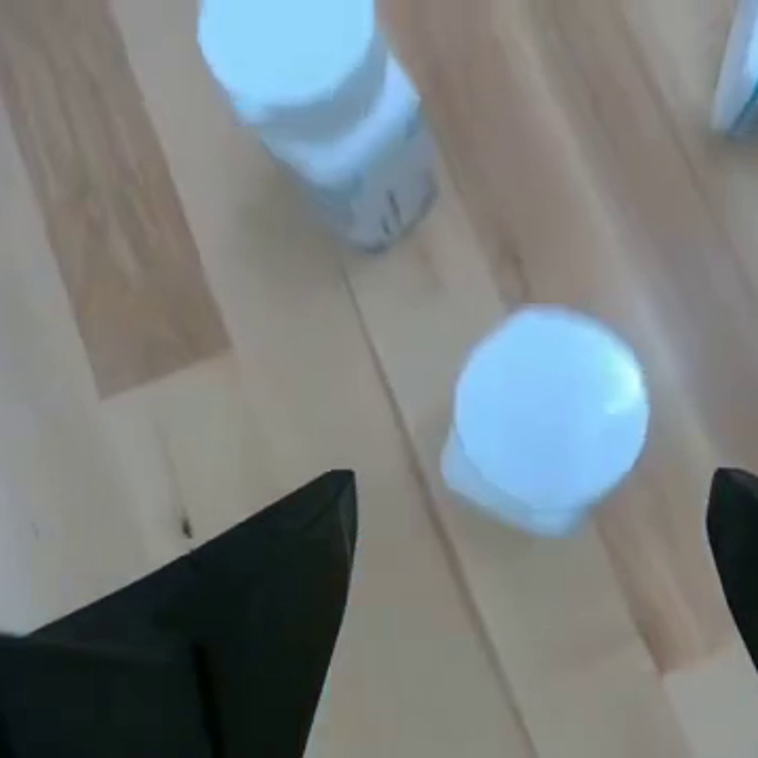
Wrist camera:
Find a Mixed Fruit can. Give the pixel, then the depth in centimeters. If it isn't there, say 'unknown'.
unknown
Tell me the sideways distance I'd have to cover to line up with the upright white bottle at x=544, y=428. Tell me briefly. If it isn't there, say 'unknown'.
0.3 cm to the right or so.
